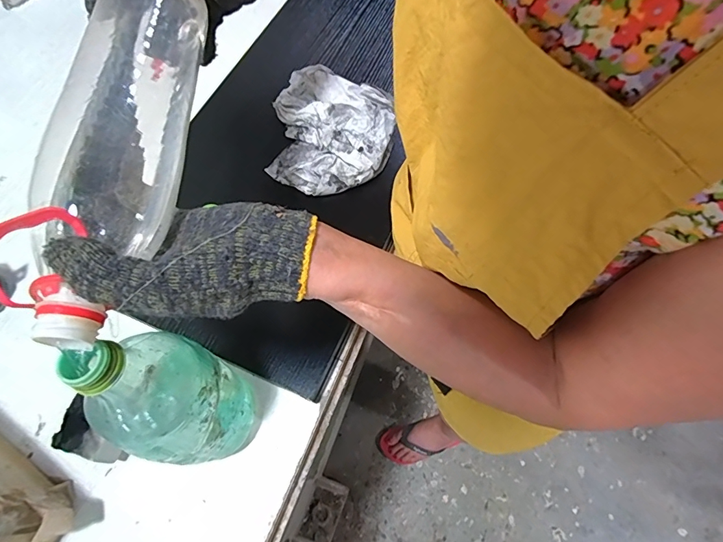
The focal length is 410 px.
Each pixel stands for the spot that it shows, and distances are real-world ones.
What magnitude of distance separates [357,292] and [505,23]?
153 mm

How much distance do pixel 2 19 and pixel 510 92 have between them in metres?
0.942

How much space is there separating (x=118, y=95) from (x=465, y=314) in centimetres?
28.8

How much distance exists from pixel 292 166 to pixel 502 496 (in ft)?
3.654

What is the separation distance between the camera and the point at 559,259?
6.37 inches

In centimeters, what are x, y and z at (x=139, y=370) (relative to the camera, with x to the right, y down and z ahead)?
(-15.0, 6.7, 27.8)

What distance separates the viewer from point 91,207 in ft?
0.882

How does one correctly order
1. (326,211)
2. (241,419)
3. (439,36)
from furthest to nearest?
(326,211) > (241,419) > (439,36)

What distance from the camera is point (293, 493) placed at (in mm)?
388

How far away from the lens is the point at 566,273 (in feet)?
0.535

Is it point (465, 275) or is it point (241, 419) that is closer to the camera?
point (465, 275)

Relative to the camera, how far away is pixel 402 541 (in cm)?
112.4

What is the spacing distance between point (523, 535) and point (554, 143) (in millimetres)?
1297

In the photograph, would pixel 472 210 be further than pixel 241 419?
No

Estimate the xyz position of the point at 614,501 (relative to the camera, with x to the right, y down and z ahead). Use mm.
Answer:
(707, 645, 1150)

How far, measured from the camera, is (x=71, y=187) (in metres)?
0.267

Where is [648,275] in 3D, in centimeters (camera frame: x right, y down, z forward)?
(11.7, 0.2, 16.8)

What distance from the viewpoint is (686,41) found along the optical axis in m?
0.113

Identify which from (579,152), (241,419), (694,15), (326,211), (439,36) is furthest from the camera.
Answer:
(326,211)

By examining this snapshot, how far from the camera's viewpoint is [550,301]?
0.589ft

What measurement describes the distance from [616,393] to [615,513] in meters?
1.270

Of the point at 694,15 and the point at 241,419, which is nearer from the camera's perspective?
the point at 694,15

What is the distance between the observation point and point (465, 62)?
0.465 feet
